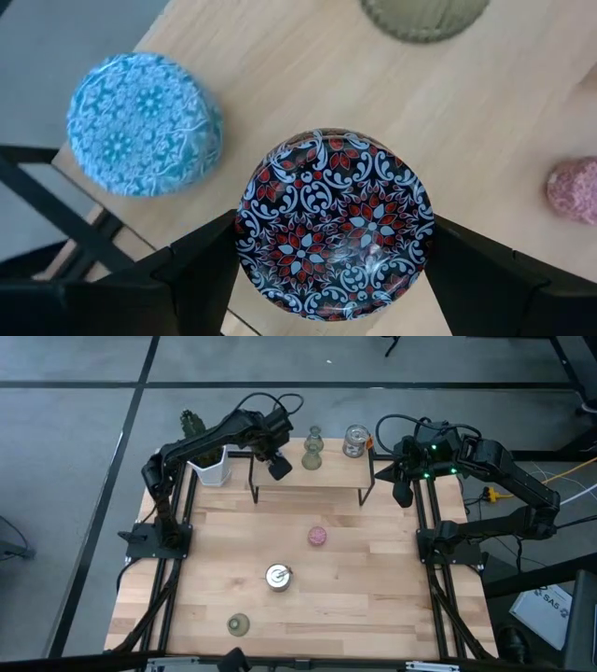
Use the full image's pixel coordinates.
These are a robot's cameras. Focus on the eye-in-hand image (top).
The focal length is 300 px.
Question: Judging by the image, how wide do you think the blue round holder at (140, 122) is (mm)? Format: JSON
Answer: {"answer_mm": 62}

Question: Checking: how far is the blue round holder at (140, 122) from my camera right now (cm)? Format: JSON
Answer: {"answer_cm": 12.1}

